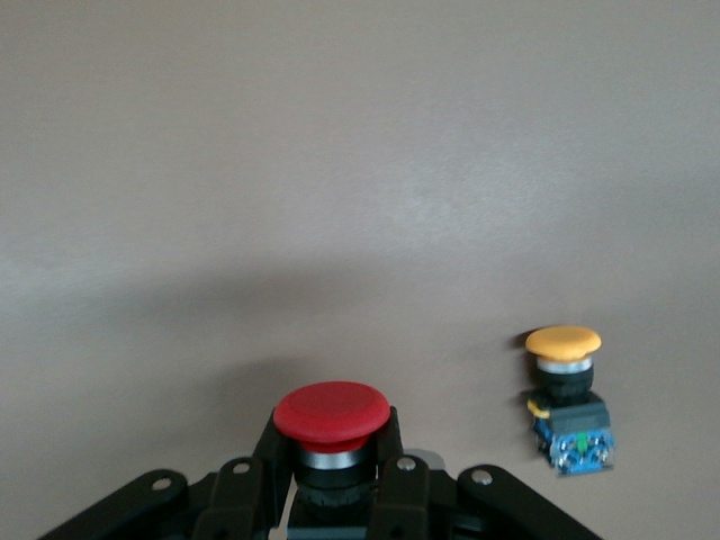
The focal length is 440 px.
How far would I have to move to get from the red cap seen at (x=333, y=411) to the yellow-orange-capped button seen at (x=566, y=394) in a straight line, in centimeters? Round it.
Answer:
16 centimeters
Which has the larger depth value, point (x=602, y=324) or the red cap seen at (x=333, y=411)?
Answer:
point (x=602, y=324)
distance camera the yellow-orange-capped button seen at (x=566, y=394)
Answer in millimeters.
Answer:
238 millimeters
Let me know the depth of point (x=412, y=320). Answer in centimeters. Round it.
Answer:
26 centimeters
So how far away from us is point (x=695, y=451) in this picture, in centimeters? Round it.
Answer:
27 centimeters
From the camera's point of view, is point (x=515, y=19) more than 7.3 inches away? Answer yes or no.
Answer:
yes
